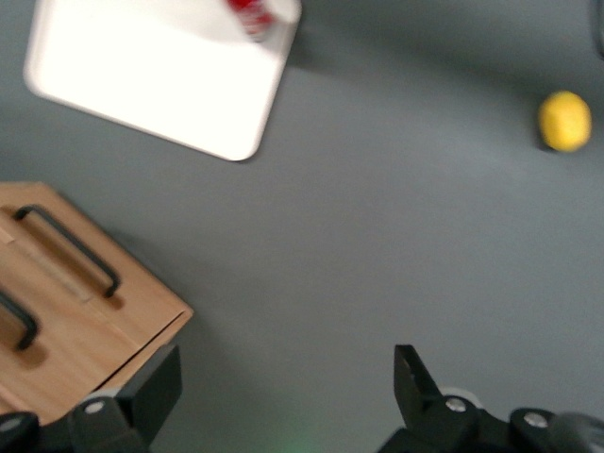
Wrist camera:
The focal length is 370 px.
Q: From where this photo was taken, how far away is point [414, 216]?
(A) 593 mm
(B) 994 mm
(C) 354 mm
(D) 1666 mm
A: (A)
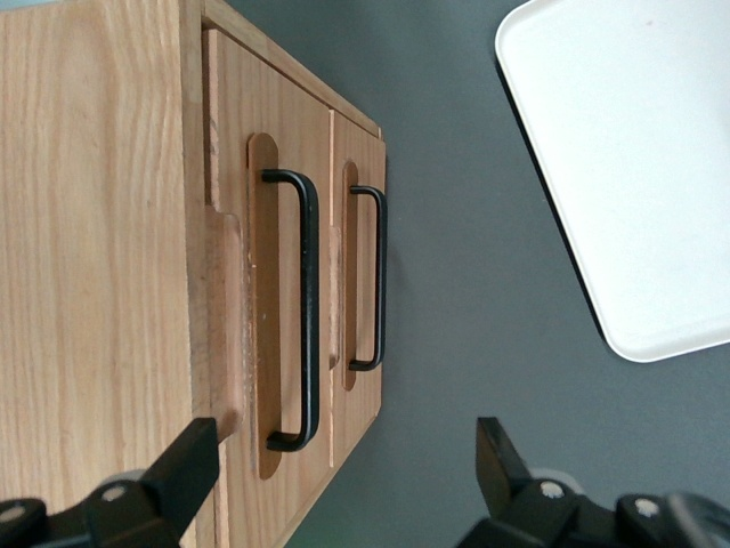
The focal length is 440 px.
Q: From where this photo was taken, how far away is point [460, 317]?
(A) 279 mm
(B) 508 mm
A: (B)
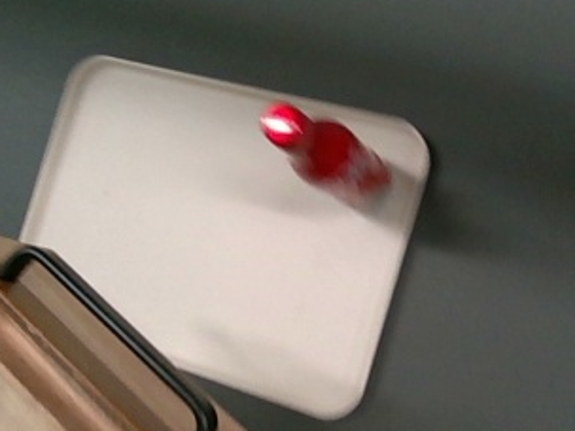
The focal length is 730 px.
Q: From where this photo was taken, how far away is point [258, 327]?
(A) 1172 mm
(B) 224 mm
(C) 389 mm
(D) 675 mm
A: (D)
